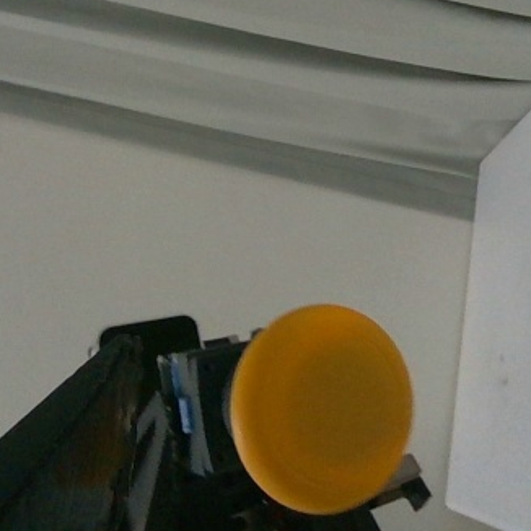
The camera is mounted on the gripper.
[request] camera to the yellow button distance pls
In metres, please. Round it. Answer in a sentence.
[reply] The yellow button sits about 0.12 m away.
[request] need width of the yellow button
In metres, please. Round it. Tell me briefly.
[reply] 0.03 m wide.
